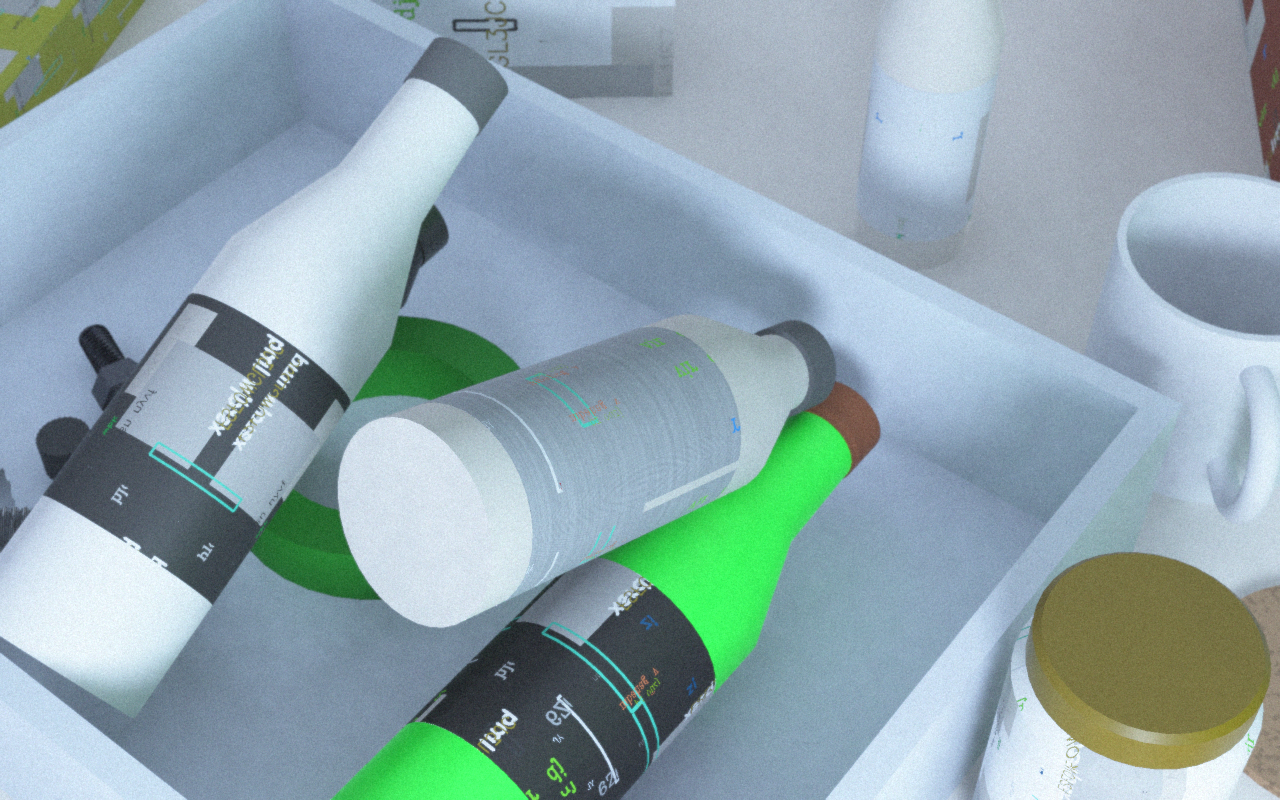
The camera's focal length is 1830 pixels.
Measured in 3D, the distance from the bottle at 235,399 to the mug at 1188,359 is 30.7 cm.
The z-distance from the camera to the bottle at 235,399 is 53.8 cm.
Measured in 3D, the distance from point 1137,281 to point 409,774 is 28.9 cm.
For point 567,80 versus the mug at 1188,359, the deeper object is point 567,80.
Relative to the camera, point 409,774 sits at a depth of 49.8 cm.
